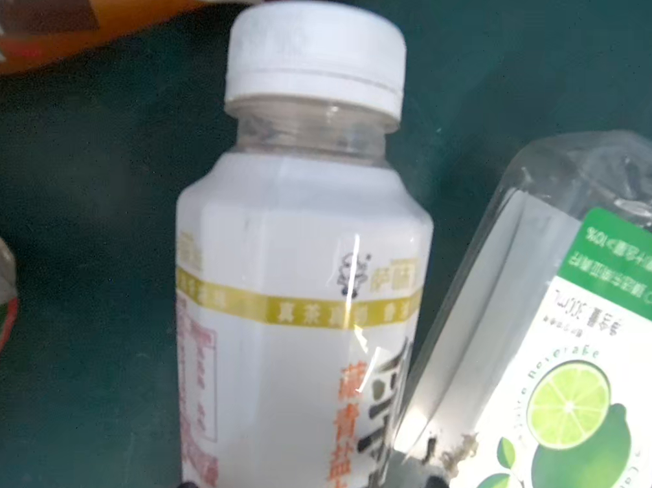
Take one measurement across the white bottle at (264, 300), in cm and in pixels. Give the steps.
Real size: about 5.0 cm
Edges: (176, 295), (419, 309)
Size in the image = sqrt((419 - 176)^2 + (309 - 295)^2) = 243 px
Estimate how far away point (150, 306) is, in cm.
13.8
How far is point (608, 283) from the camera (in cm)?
10.6
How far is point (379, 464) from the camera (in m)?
0.096
